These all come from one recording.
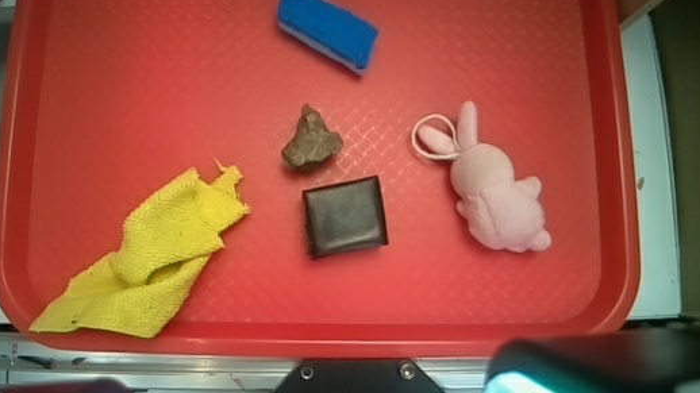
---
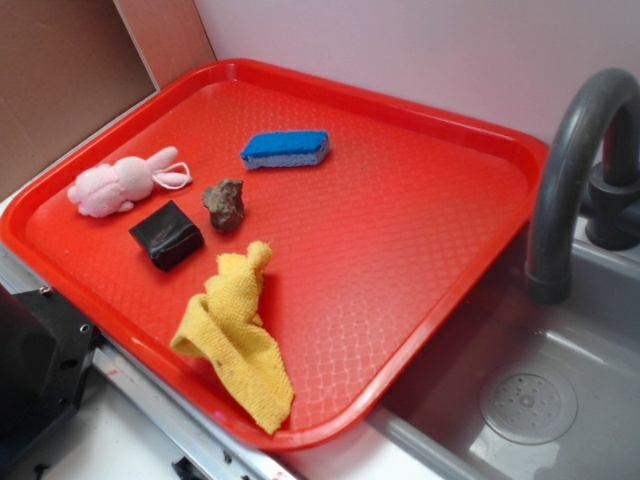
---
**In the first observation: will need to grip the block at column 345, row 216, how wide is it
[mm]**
48

